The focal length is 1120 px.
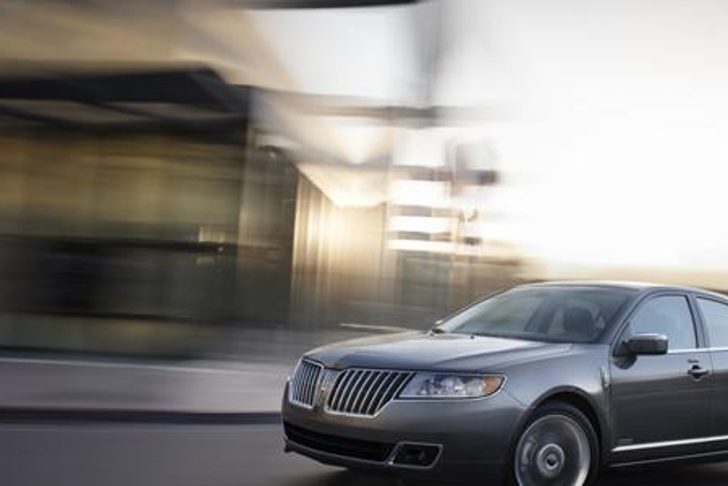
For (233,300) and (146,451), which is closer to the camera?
(146,451)

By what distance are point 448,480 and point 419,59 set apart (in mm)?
12509

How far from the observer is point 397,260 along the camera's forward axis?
23044 millimetres

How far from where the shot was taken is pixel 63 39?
55.9 ft

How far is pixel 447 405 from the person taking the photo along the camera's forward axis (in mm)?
6343

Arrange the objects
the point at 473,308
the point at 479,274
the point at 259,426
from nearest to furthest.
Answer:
the point at 473,308 < the point at 259,426 < the point at 479,274

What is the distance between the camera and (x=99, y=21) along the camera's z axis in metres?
17.1

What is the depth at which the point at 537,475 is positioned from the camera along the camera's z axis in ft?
21.7

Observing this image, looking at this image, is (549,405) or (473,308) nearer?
(549,405)

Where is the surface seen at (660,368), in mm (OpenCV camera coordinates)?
(1990, 840, 7357)

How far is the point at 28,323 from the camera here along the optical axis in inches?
688

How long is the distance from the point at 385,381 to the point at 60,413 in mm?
4992

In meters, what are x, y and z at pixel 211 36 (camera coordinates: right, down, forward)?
(-2.33, -3.16, 17.48)

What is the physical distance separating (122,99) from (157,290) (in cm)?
293

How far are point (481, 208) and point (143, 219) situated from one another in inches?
358

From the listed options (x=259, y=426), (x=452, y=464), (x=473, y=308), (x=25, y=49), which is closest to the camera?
(x=452, y=464)

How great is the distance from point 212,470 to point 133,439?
5.74 feet

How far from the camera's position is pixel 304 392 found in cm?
700

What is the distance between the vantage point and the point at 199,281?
688 inches

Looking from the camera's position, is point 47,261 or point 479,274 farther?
point 479,274

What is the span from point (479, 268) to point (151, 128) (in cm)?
1085

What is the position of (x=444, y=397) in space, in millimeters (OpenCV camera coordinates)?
(459, 886, 6370)

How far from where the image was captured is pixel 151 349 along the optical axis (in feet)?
57.3
